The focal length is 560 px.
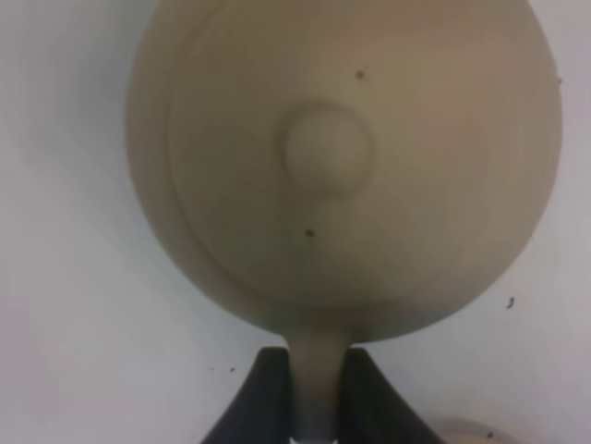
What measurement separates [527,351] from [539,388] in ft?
0.064

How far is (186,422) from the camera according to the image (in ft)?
1.025

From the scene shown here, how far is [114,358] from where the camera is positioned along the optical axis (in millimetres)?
317

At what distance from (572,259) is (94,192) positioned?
9.16 inches

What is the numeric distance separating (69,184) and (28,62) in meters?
0.061

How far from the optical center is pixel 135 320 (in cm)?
30.5

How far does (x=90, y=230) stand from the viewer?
293 mm

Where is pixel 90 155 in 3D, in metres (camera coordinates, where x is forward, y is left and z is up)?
(0.281, 0.101, 0.032)

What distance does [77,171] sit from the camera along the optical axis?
28.5cm

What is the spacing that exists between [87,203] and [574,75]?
0.236 metres

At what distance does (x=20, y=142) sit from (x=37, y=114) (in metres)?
0.019

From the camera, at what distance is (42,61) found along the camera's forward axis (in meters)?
0.274

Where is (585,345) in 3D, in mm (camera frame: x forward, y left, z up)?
(269, -138, -59)

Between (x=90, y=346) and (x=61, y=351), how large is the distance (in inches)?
0.79

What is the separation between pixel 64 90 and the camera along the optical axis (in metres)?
0.276

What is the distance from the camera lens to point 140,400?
318mm

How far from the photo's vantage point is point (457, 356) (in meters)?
0.291

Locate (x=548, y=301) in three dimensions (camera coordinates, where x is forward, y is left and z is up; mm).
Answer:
(269, -120, -38)
